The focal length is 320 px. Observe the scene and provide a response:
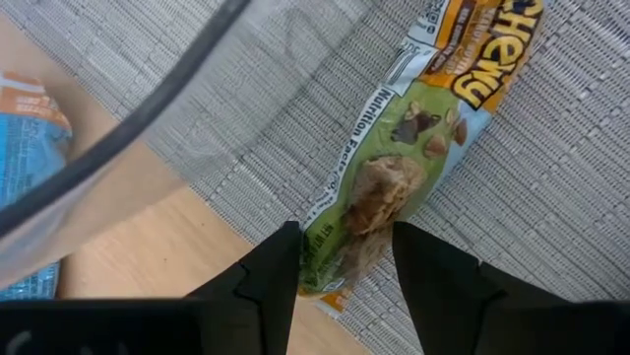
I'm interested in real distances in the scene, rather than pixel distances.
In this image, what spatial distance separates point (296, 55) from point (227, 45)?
0.028 metres

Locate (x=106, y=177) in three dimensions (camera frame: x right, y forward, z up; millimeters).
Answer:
(-97, 145, 1)

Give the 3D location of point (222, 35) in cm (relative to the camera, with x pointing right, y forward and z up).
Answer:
(-3.6, 12.2, 5.5)

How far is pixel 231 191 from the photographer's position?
0.442ft

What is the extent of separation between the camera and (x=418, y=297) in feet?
0.278

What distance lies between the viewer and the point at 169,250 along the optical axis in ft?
0.484

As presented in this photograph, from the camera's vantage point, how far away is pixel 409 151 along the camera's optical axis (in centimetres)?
9.2

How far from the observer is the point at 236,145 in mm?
130

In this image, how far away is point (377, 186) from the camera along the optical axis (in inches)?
3.67

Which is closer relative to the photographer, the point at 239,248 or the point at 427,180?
the point at 427,180

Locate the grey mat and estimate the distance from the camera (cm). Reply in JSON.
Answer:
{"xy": [552, 197], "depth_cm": 11.2}

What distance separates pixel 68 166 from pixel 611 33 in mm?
218

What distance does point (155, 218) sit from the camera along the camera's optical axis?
5.72 inches

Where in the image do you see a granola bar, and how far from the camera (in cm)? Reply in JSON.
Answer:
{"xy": [394, 168], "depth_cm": 9.2}

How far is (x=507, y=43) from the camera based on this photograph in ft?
0.291

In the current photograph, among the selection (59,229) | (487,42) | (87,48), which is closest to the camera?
(487,42)

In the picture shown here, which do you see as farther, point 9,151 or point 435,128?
point 9,151

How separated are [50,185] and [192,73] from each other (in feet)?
0.302

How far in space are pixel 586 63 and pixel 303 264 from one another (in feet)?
0.368
